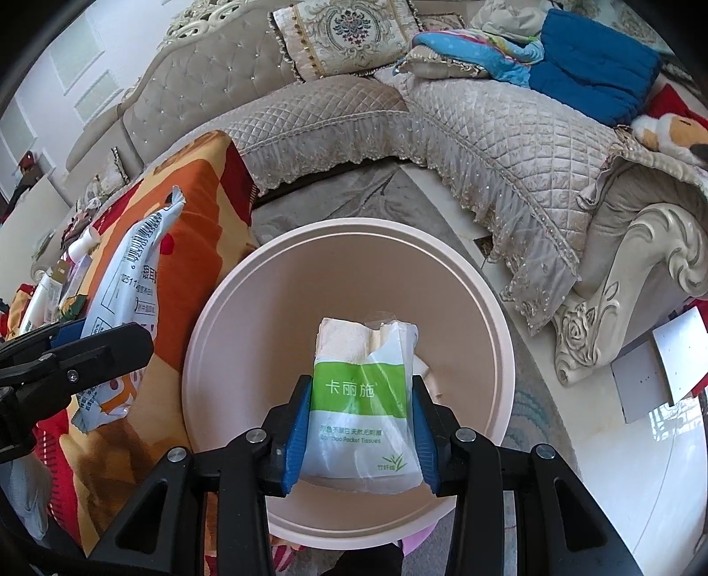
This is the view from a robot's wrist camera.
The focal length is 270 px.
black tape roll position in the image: Not in the image
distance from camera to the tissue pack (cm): 10
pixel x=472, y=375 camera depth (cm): 21
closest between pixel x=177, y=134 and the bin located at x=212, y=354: bin located at x=212, y=354
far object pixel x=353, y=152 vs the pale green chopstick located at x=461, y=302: Not in the image
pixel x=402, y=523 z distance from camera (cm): 13
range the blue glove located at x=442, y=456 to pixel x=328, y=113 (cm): Not found
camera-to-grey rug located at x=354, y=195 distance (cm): 96
